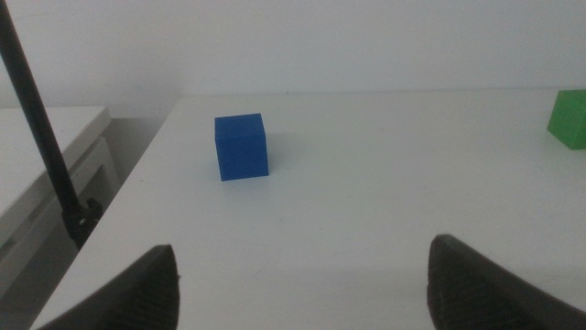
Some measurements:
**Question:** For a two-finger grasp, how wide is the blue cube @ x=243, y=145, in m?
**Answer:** Side to side, the width of the blue cube @ x=243, y=145 is about 0.052 metres.

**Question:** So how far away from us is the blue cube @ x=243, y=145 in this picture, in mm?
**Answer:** From the viewpoint of this photo, the blue cube @ x=243, y=145 is 428 millimetres away.

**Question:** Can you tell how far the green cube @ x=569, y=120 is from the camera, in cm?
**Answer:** The distance from the camera to the green cube @ x=569, y=120 is 47.4 centimetres.

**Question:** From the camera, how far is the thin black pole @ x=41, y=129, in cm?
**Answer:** Looking through the camera, the thin black pole @ x=41, y=129 is about 44.1 centimetres away.

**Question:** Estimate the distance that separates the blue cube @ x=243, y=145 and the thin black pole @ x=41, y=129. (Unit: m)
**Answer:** The actual distance between the blue cube @ x=243, y=145 and the thin black pole @ x=41, y=129 is close to 0.215 metres.

